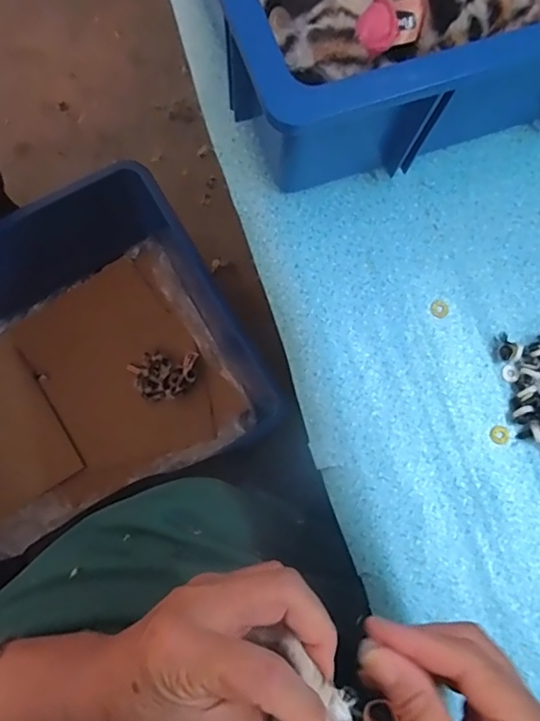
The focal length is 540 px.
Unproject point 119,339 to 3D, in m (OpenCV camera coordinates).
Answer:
(-0.302, -0.043, 1.076)

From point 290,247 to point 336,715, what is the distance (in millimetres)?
263

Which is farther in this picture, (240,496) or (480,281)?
(240,496)

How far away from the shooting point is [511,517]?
332 millimetres

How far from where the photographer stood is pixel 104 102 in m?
1.150

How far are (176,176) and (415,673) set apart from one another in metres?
1.101

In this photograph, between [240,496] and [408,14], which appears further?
[240,496]

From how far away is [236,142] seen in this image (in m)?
0.374

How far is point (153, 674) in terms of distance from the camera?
0.223 meters

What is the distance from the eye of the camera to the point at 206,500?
1.451 feet

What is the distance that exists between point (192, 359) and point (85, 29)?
0.796m

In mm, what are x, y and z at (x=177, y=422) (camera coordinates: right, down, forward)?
(-183, 123, 1059)

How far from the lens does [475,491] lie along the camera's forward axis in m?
0.334

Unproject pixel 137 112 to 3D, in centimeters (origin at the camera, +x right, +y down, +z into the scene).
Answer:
(-28.4, -53.0, 114.7)

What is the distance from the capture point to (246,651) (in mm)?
222

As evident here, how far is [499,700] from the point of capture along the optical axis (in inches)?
8.94

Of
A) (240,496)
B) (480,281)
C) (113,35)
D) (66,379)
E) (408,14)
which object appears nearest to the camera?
(408,14)

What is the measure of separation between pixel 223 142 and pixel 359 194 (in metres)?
0.103

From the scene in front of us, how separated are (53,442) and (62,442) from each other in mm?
17

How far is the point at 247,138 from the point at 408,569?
30.1 centimetres

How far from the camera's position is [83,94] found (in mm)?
1151

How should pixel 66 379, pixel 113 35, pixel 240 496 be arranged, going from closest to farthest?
1. pixel 240 496
2. pixel 66 379
3. pixel 113 35

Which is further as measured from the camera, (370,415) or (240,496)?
(240,496)
